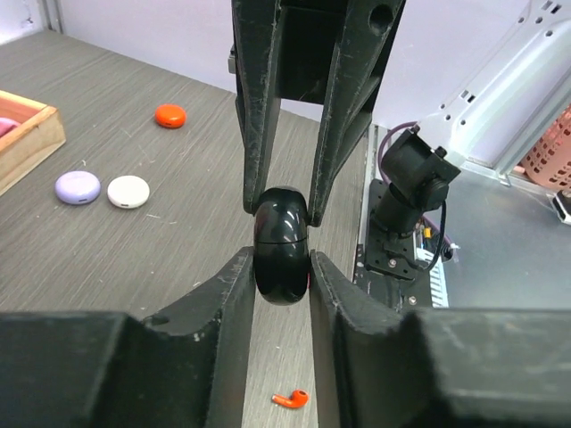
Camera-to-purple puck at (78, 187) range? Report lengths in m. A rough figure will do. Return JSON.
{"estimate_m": 0.42}
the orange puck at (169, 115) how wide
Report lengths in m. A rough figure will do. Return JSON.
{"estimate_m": 0.05}
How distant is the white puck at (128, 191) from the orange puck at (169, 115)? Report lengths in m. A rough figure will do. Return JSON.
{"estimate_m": 0.19}
